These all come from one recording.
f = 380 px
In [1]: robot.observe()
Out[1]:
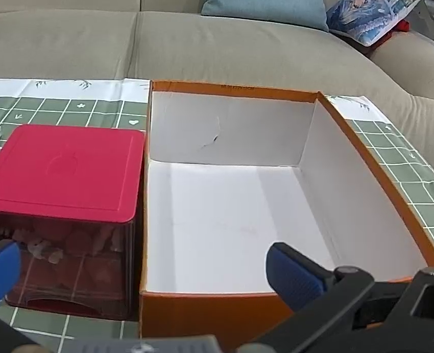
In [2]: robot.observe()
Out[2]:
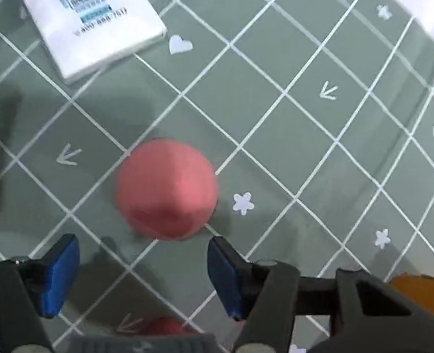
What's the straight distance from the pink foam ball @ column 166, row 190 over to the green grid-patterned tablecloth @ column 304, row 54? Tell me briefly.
Looks like 13.8 cm.
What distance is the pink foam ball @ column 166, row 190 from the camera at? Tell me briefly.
Roughly 17.3 cm.
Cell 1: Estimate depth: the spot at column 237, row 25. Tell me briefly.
It's 102.3 cm away.
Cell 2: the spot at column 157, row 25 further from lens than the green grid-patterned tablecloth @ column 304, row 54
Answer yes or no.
No
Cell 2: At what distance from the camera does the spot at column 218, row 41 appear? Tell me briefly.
Approximately 23.1 cm.
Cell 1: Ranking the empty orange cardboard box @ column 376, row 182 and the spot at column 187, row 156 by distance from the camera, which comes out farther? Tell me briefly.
The farther one is the spot at column 187, row 156.
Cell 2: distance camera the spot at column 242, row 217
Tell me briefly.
The depth is 22.2 cm.
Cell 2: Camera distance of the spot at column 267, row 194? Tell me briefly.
The camera is 22.7 cm from the spot at column 267, row 194.
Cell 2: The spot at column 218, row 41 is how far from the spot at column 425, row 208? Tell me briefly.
18.7 cm or so.
